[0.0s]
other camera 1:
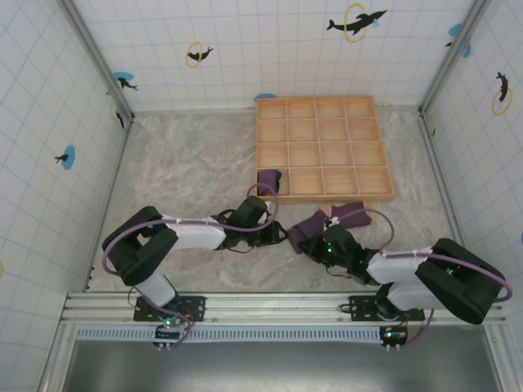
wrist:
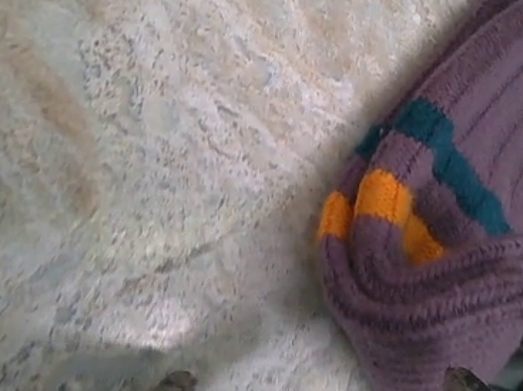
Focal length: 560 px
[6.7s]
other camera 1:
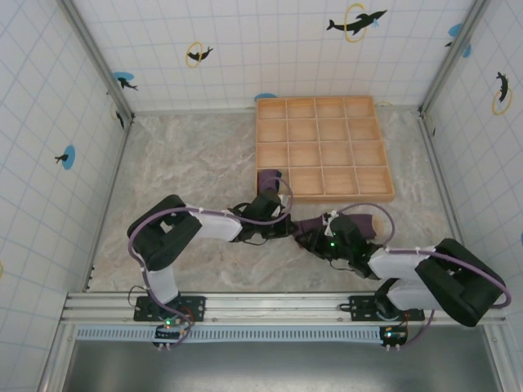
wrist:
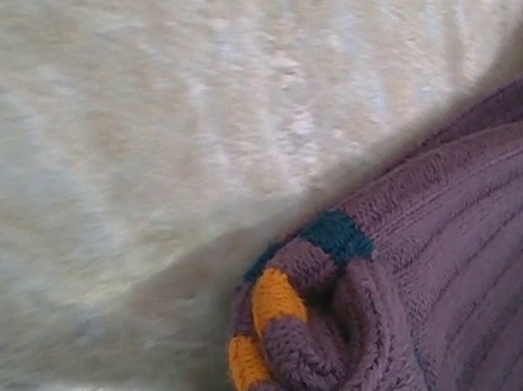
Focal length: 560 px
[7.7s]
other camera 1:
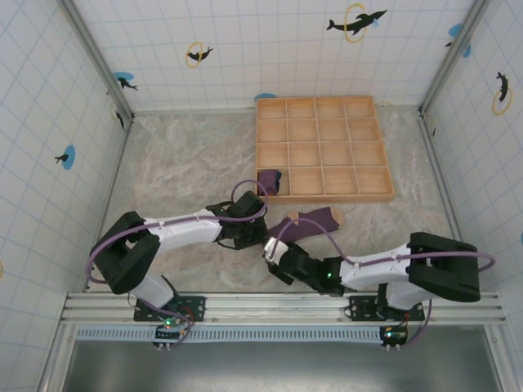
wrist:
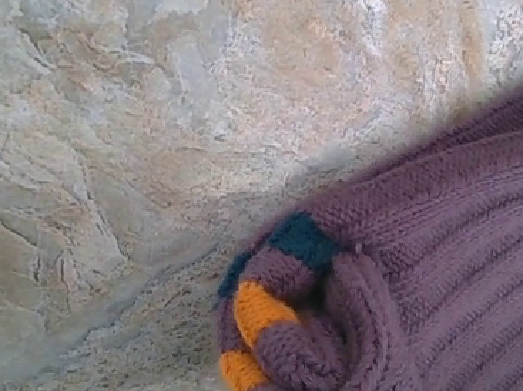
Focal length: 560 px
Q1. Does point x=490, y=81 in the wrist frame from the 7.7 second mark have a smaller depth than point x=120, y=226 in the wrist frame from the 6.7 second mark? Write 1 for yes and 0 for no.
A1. 0

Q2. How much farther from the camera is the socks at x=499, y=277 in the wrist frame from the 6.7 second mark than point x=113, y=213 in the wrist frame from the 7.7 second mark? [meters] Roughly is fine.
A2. 0.04 m

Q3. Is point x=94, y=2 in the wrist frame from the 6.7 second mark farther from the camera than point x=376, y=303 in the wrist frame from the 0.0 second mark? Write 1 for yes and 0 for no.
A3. 0

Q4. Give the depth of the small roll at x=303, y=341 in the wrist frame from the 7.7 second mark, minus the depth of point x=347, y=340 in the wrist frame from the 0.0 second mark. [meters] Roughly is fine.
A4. -0.04 m

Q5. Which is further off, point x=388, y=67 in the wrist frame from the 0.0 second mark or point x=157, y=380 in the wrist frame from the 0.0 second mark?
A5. point x=388, y=67 in the wrist frame from the 0.0 second mark

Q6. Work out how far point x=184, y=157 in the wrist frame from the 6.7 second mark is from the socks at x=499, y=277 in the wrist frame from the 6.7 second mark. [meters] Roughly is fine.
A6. about 0.09 m

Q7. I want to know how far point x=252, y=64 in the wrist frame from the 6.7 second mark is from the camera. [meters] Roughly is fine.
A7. about 0.09 m

